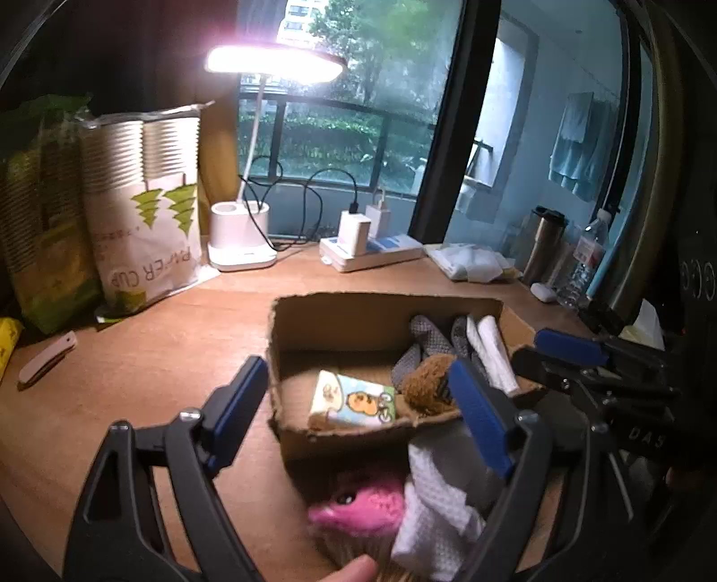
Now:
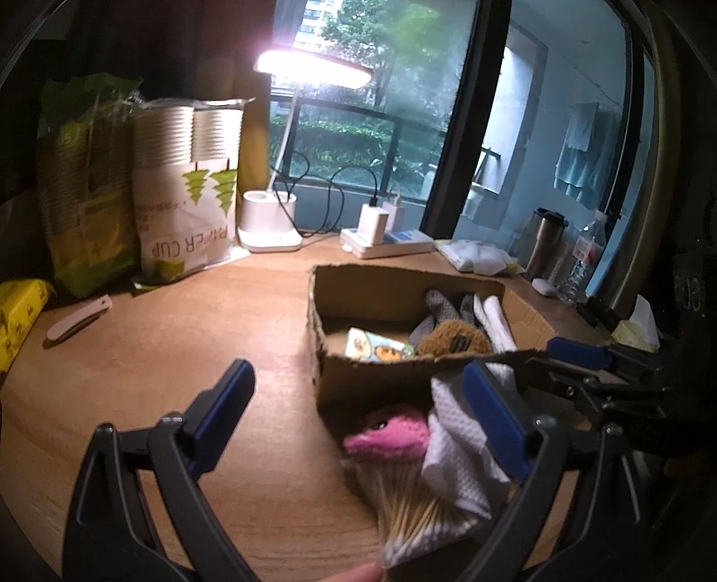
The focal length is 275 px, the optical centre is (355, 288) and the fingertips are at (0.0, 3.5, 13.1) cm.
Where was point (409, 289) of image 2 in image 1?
[391, 316]
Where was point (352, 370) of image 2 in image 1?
[312, 443]
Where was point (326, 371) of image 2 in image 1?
[283, 440]
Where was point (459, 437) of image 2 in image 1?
[438, 513]
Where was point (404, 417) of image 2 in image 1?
[375, 489]
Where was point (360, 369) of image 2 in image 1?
[321, 441]
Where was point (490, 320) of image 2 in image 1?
[486, 346]
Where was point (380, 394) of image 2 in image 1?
[353, 453]
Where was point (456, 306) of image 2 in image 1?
[446, 333]
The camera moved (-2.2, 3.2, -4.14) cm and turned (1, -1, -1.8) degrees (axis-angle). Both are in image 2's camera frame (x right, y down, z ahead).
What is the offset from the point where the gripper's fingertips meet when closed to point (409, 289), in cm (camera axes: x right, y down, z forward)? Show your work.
Same point in image 1: (391, 316)
Lens distortion: small
Corrected for the turn = (391, 316) rotated by (-1, 1, 1.8) degrees = (395, 322)
Disparity in y = 322 − 289 = 33 px
Pixels from centre = 322 − 288 = 34 px
Depth = (focal length × move down − pixels from centre × move ahead) ÷ disparity = (275 × 3.2 − 34 × (-4.14)) ÷ 33 = (880 − (-140.76)) ÷ 33 = 1020.76 ÷ 33 = 30.9 cm
Right of the camera = (x − centre x) × depth ÷ focal length = (409 − 355) × 30.9 ÷ 275 = 6.1 cm
Down from the camera = (y − centre y) × depth ÷ focal length = (289 − 288) × 30.9 ÷ 275 = 0.1 cm
Offset = (right, down, depth) − fingertips = (6.1, 0.1, 30.9) − (0.0, 3.5, 13.1) = (6.1, -3.4, 17.8) cm
Is that point where the fingertips would close? no
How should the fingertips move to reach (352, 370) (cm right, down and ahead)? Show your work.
Same point in image 1: (312, 443)
Lens distortion: too large to triangulate
Depth ≈ 17.4 cm
Right of the camera ≈ -0.2 cm
Down from the camera ≈ 5.4 cm
Offset = (right, down, depth) − fingertips = (-0.2, 5.4, 17.4) − (0.0, 3.5, 13.1) = (-0.2, 1.9, 4.3) cm
Is that point where the fingertips would close? no
